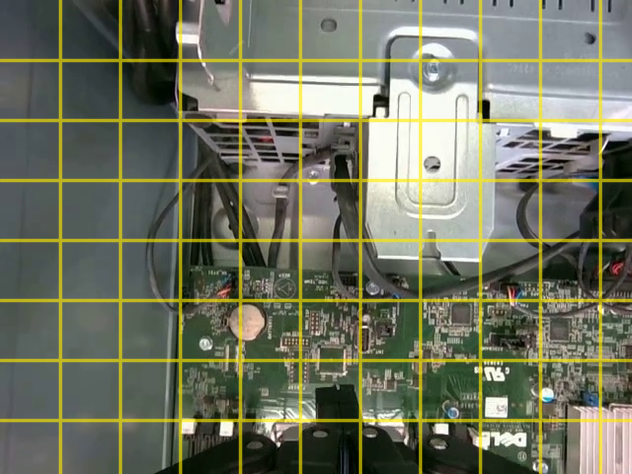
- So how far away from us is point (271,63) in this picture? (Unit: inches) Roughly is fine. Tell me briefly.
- Point (271,63) lies at roughly 6 in from the camera.
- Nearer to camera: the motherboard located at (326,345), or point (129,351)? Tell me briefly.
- Of the motherboard located at (326,345) and point (129,351), the camera is closer to point (129,351).
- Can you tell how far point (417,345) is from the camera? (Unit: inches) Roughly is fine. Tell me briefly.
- Looking through the camera, point (417,345) is about 9 in away.
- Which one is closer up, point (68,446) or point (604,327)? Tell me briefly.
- Between point (68,446) and point (604,327), the one more in the foreground is point (68,446).
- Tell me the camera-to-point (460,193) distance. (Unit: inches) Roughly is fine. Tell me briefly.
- The camera is separated from point (460,193) by 6 in.
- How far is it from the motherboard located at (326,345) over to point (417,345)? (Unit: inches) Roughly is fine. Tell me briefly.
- From the motherboard located at (326,345) to point (417,345) it is 2 in.
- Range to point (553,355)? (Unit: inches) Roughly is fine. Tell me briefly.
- The camera sees point (553,355) at a depth of 9 in.
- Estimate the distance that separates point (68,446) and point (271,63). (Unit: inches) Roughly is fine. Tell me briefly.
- The distance of point (68,446) from point (271,63) is about 6 in.
